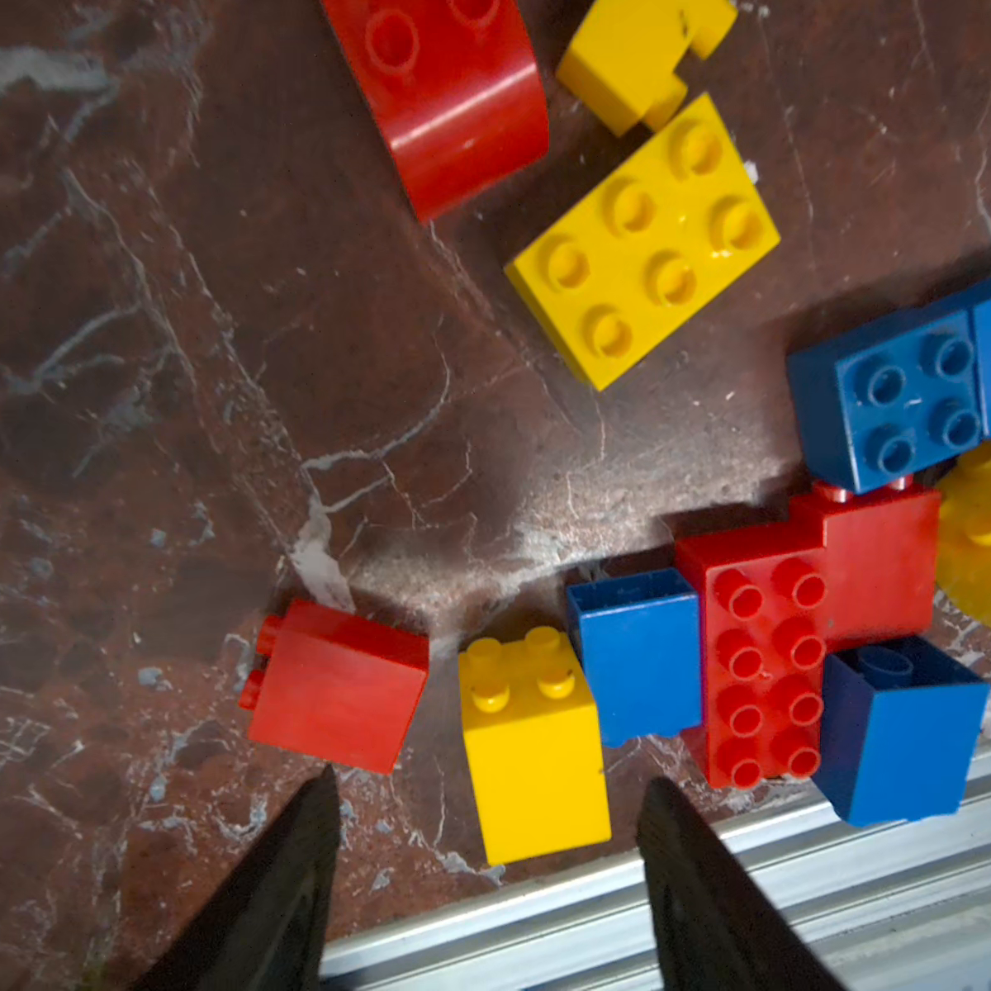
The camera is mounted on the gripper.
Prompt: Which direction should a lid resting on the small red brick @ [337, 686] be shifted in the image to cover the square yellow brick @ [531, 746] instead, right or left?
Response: right

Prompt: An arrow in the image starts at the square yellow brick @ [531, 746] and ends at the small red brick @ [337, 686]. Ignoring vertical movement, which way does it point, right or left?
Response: left

